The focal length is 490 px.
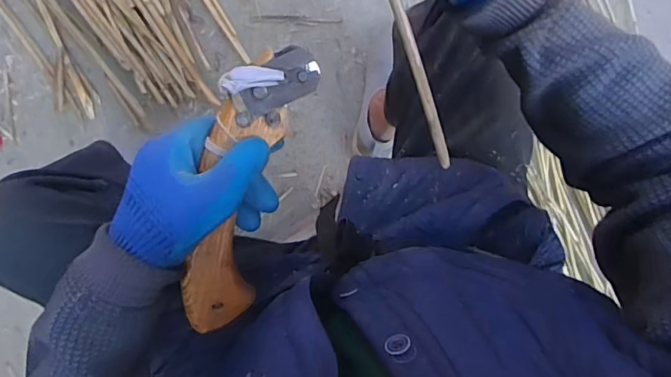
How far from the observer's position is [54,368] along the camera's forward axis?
1.033 ft

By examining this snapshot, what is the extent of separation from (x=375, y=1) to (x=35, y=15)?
61.3 centimetres

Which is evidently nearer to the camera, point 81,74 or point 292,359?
point 292,359

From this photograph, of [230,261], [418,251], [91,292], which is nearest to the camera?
[91,292]

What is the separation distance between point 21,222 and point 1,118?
1.763 feet

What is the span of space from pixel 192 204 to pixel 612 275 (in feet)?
1.048

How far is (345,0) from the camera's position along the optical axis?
95.0cm

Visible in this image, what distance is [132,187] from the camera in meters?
0.318

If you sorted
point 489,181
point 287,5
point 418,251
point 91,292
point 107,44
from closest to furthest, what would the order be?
point 91,292
point 418,251
point 489,181
point 107,44
point 287,5

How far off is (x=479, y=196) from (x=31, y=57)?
831 mm

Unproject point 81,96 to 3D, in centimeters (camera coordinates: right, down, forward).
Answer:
(-45.8, -16.6, 88.6)

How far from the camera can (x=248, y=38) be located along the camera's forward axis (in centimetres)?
92.2

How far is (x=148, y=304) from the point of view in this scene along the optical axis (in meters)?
0.339

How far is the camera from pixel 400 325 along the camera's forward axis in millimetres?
302

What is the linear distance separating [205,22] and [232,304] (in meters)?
0.680

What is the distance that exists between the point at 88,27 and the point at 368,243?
67.3 cm

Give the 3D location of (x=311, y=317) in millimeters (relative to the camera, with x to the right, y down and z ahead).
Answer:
(-16, 86, 326)

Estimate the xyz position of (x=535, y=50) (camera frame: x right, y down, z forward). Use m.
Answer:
(0.138, -0.095, 0.339)

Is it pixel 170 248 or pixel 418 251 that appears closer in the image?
pixel 170 248

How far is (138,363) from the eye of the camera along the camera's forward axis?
1.207 ft

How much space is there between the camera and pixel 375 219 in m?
0.505

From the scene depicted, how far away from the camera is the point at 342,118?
0.952 m

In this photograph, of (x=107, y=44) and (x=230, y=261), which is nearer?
(x=230, y=261)
